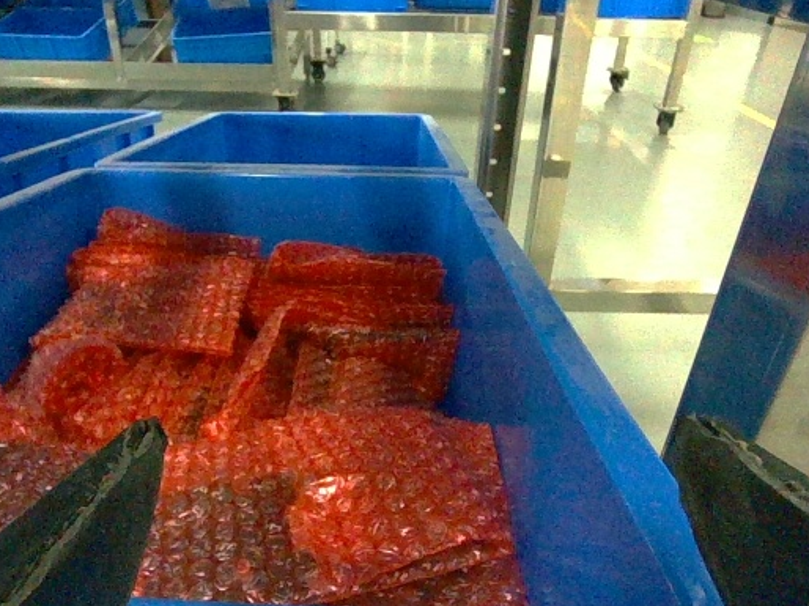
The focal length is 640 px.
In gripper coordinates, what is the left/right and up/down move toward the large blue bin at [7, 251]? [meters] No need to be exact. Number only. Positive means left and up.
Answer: 0.25, -0.12
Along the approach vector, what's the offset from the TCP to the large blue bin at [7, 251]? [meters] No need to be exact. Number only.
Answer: 0.31
